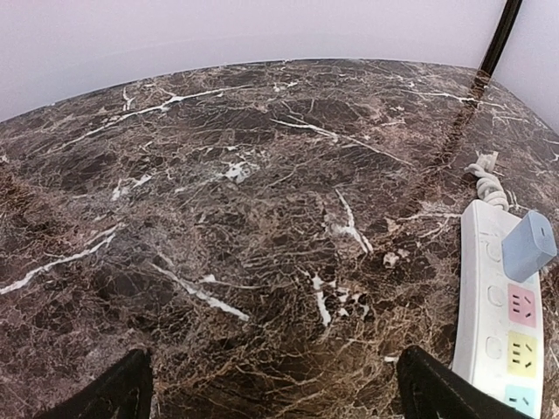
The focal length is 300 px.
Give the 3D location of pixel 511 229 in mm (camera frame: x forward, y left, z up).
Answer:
(219, -225, -17)

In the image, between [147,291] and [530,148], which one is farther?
[530,148]

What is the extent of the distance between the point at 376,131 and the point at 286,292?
235mm

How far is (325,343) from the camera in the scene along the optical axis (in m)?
0.187

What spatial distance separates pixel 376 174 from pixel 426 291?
0.131 meters

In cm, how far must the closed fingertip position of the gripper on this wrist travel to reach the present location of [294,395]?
9.6

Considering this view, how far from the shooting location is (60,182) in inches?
10.31

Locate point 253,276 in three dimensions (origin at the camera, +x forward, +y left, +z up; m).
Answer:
(0.216, 0.013, -0.048)

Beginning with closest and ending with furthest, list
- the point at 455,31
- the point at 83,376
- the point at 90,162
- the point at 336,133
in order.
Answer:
the point at 83,376 < the point at 90,162 < the point at 336,133 < the point at 455,31

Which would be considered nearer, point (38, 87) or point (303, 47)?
point (38, 87)

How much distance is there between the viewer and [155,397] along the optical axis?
6.12 inches

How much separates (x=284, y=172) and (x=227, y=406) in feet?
0.680

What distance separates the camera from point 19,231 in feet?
0.724

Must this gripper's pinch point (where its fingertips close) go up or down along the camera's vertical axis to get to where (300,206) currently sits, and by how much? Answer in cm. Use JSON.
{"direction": "up", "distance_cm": 5.8}

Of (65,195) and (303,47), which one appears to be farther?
(303,47)

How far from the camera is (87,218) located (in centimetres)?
23.7

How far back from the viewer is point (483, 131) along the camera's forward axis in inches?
15.02

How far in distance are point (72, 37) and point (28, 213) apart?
0.281 m

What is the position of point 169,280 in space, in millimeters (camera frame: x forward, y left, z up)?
(208, 76, -52)

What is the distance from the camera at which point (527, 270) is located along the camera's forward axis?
0.173 m

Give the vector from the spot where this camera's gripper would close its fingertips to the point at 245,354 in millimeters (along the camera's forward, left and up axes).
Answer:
(87, 20, -40)

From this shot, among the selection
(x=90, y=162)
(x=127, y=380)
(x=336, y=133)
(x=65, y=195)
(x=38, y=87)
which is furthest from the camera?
(x=38, y=87)

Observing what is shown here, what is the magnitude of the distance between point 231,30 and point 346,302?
0.427 meters

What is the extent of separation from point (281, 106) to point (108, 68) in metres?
0.286

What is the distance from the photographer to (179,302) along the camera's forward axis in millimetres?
199

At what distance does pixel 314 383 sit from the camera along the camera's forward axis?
16.9cm

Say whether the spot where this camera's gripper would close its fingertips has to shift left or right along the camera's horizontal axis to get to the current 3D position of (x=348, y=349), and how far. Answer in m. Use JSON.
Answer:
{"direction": "right", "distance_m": 0.049}
